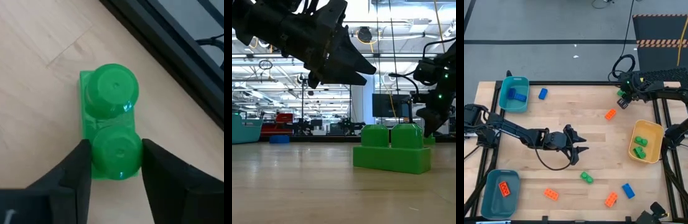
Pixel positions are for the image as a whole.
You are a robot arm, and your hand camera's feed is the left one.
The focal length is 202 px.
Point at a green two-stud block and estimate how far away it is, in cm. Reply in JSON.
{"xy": [109, 121], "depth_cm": 10.3}
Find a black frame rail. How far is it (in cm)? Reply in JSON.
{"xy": [187, 69], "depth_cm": 12.6}
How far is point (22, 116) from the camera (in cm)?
11.1
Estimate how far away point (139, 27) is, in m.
0.127
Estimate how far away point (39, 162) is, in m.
0.110
